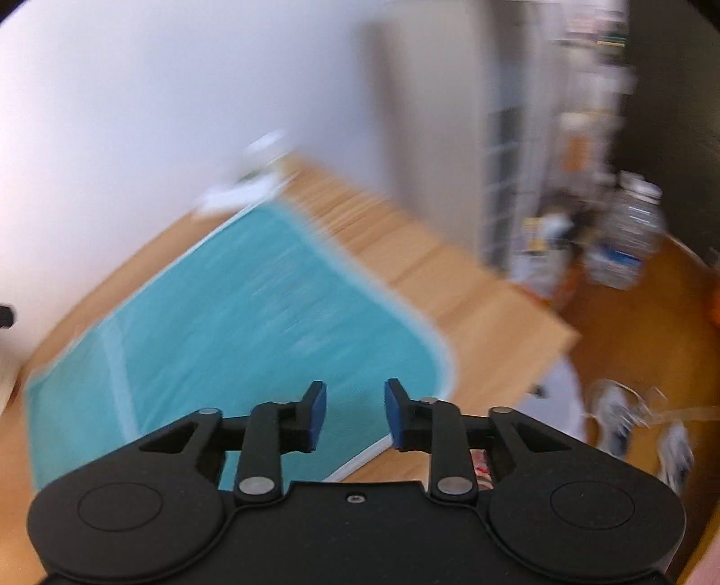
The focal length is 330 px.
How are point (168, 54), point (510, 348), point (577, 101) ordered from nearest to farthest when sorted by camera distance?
point (510, 348) < point (168, 54) < point (577, 101)

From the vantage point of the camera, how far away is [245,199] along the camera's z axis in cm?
43.4

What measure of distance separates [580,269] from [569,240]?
0.420 feet

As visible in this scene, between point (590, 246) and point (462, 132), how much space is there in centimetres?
82.1

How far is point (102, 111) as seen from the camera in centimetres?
29.8

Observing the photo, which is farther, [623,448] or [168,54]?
[623,448]

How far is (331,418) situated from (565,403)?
64.4 cm

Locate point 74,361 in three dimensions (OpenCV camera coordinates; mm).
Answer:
(-361, 63, 325)

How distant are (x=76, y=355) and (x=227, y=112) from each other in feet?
1.35

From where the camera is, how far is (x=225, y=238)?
0.39 m

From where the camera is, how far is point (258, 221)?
1.305 feet

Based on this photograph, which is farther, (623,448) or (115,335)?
(623,448)

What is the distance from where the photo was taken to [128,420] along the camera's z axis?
264 millimetres

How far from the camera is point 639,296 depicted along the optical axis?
100.3 centimetres

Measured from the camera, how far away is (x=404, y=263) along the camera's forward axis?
0.31 meters

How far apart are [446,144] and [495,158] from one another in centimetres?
8.2

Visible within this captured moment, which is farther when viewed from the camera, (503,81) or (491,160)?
(491,160)

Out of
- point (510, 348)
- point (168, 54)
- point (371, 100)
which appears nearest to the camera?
point (510, 348)

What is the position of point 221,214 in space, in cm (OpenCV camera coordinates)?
(-18.7, -14.2, 44.6)

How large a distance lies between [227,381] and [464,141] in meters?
0.44

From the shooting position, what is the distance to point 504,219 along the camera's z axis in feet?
1.72

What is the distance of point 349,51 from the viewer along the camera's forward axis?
1.510 feet

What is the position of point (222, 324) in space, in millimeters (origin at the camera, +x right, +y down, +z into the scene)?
(-124, 11, 310)
